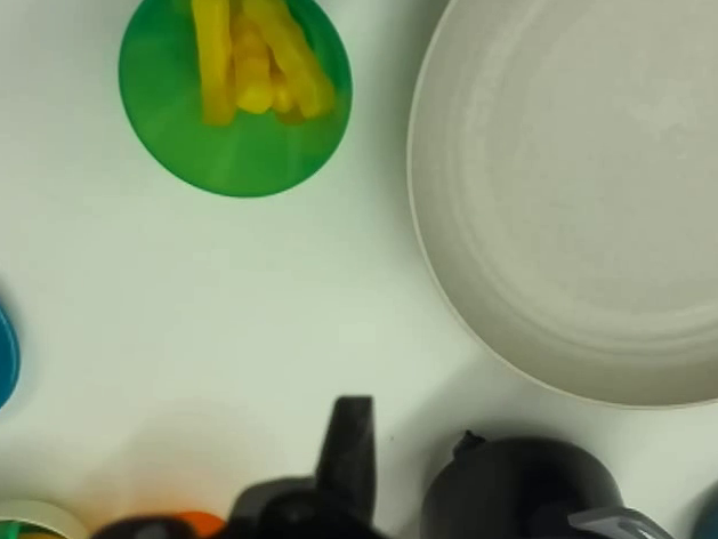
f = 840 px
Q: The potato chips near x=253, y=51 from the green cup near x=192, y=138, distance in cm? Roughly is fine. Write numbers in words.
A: four centimetres
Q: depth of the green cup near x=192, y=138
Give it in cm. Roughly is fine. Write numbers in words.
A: thirty-two centimetres
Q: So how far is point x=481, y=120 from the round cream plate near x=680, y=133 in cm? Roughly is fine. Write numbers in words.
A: nine centimetres
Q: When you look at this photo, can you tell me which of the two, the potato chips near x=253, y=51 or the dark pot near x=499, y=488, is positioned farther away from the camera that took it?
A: the dark pot
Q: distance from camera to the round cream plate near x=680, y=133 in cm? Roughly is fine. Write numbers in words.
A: thirty-seven centimetres
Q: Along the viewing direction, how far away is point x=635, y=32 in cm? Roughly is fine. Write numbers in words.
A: thirty-six centimetres
